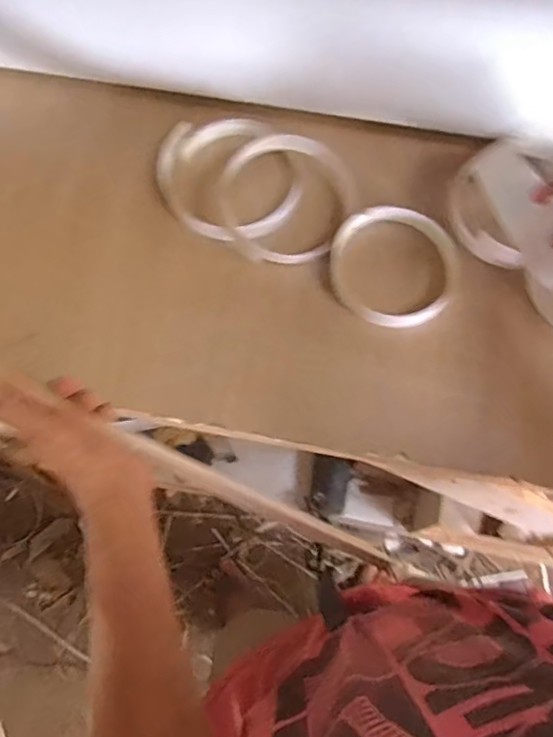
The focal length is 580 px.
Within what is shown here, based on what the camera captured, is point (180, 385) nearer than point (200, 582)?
Yes

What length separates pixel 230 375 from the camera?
0.568m

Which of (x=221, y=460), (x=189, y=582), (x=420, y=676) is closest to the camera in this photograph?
(x=420, y=676)

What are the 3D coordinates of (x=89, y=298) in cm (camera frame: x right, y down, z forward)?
(-18.9, -7.1, 58.2)

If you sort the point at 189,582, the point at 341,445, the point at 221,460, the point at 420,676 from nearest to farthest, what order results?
the point at 420,676
the point at 341,445
the point at 221,460
the point at 189,582

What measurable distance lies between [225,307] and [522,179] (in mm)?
290

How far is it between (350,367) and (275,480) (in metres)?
0.442

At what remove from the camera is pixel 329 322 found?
1.871 feet

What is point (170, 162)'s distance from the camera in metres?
0.610

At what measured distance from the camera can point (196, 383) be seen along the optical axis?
562 mm

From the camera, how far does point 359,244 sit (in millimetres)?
568

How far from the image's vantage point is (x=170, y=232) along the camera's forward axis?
0.604 metres

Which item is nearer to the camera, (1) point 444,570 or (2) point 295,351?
(2) point 295,351

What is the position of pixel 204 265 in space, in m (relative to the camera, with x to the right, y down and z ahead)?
(-0.074, -0.106, 0.591)

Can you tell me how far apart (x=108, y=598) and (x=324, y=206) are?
0.428m

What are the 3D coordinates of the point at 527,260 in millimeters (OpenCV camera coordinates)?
(214, -92, 491)

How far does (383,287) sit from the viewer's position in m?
0.568

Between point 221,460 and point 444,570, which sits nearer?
point 221,460

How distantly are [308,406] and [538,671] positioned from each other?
1.050 feet

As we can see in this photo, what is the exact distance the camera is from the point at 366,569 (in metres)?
1.248

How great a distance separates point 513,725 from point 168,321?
1.447ft

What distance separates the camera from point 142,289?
587 mm

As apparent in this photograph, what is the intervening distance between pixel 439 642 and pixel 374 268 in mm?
345
